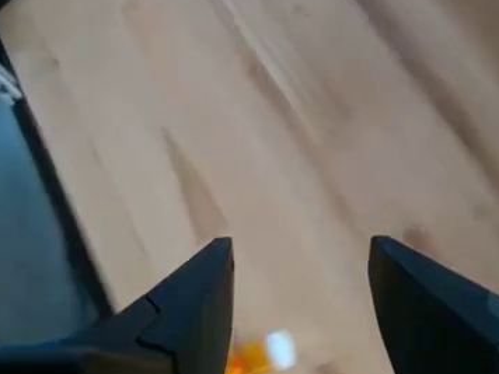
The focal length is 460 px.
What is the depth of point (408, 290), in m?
0.084
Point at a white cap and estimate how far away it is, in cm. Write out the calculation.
Pixel: (279, 339)
Endpoints: (277, 332), (286, 369)
Apparent size = √((286 - 277)² + (369 - 332)²) = 38 px
Real size ≈ 2.8 cm
Depth = focal length × real size / apparent size = 460 × 2.8 / 38 = 33.9 cm
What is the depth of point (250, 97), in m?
0.381
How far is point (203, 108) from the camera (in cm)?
39.5
